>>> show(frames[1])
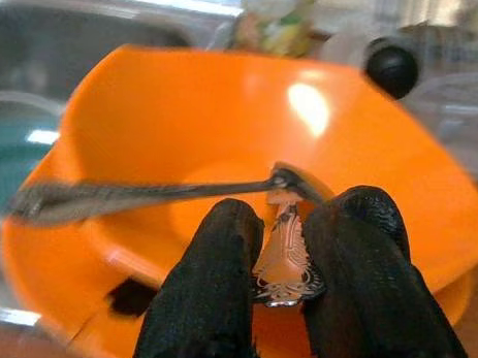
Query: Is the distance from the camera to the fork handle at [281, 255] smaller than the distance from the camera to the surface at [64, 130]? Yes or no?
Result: Yes.
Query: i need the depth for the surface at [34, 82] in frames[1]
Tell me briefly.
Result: Roughly 54.1 centimeters from the viewpoint.
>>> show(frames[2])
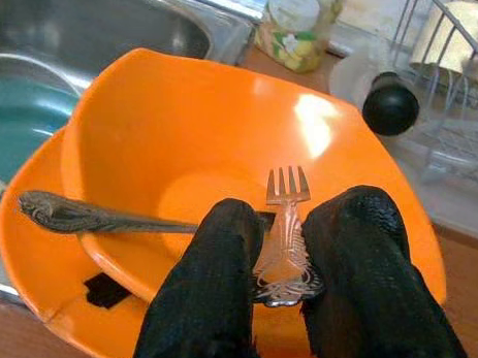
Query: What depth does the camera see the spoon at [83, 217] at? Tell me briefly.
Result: Depth: 15.3 centimeters.
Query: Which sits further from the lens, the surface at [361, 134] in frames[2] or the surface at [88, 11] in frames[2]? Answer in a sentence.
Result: The surface at [88, 11] in frames[2] is deeper.
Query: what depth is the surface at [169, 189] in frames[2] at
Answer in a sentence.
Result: Its depth is about 25.4 centimeters.
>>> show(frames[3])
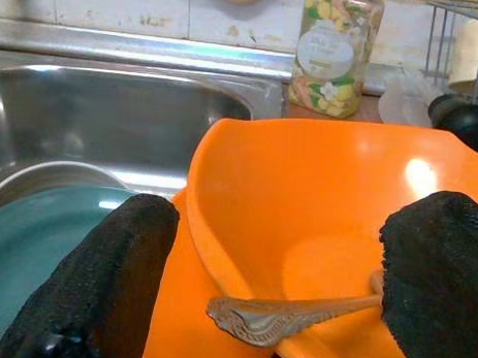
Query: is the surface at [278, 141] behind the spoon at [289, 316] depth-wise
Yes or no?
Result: Yes.
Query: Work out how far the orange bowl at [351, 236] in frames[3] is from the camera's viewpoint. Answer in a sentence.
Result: The orange bowl at [351, 236] in frames[3] sits about 25.0 centimeters away.
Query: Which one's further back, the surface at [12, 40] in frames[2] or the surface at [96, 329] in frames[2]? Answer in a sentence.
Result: That would be the surface at [12, 40] in frames[2].
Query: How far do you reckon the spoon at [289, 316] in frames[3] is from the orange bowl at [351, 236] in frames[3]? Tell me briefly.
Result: 13.7 centimeters or so.
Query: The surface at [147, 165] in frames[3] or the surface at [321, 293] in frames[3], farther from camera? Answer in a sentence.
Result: The surface at [147, 165] in frames[3] is the more distant one.
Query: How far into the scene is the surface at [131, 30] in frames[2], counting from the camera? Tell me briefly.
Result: Around 52.0 centimeters.
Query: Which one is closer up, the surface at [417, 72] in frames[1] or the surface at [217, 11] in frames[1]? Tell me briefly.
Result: The surface at [417, 72] in frames[1].
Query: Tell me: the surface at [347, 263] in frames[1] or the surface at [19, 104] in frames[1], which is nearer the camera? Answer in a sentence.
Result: The surface at [347, 263] in frames[1] is nearer the lens.
